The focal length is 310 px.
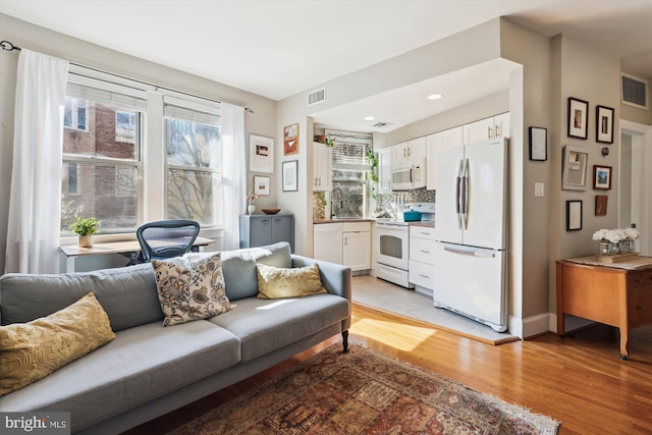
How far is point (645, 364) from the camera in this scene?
7.68ft

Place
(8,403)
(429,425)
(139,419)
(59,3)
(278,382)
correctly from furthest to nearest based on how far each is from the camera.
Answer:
(59,3) > (278,382) > (429,425) > (139,419) > (8,403)

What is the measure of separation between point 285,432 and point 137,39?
11.6 ft

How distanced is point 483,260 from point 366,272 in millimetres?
2431

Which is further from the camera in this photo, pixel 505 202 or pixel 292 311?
pixel 505 202

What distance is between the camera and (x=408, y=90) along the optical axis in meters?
3.32

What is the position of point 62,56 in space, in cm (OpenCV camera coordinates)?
(-249, -152, 297)

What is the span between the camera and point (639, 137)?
153 inches

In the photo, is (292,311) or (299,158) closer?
(292,311)

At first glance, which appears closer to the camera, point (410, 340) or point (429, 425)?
point (429, 425)

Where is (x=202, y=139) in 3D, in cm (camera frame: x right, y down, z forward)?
(-159, -101, 405)

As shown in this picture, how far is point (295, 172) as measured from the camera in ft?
14.6

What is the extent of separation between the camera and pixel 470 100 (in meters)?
3.71

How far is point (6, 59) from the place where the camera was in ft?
8.82

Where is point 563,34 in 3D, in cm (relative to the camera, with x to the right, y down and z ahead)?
(217, -167, 287)

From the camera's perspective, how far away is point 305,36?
2.91 metres

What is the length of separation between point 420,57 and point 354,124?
180 cm

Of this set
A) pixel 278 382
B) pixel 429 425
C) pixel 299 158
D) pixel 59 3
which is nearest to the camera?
pixel 429 425

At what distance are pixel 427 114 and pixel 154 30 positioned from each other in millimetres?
3283

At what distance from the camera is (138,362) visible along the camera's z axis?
4.74 ft

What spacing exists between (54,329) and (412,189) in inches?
174

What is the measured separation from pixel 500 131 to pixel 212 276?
3.30m

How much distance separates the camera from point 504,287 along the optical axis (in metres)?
2.86
